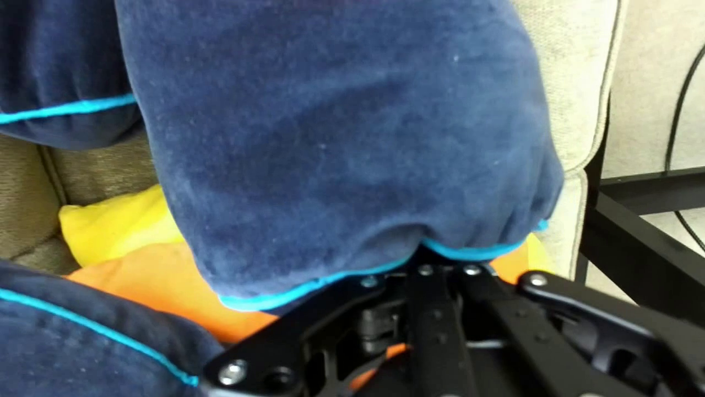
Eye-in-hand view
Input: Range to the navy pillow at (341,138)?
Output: 11.4 cm
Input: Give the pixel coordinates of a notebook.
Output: No notebook in view, so I can't say.
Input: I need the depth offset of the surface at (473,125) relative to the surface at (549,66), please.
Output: -24.9 cm
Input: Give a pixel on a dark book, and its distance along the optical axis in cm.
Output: I can't find the dark book in this picture.
